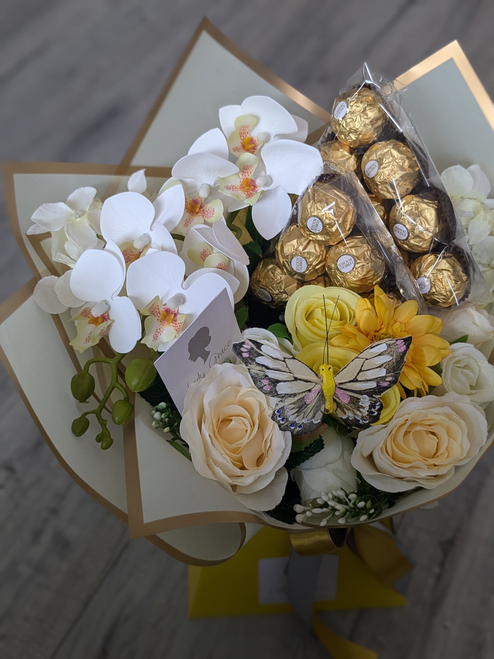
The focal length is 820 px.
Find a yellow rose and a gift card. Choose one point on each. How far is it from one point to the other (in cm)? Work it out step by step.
Yellow rose: pixel (421, 443), depth ≈ 45.0 cm
Gift card: pixel (199, 348), depth ≈ 45.7 cm
Gap in the image plane ≈ 13.2 cm
Depth gap = 45.7 − 45.0 = 0.7 cm
Total distance = √(gap in the image plane² + depth gap²) = √(13.2² + 0.7²) = 13.2 cm
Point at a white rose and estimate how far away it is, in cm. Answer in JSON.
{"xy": [236, 436], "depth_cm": 44.6}
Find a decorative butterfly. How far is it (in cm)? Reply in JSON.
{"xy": [325, 386], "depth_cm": 43.1}
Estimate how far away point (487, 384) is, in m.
0.472
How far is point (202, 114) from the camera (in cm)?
57.6
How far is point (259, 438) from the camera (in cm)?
44.9
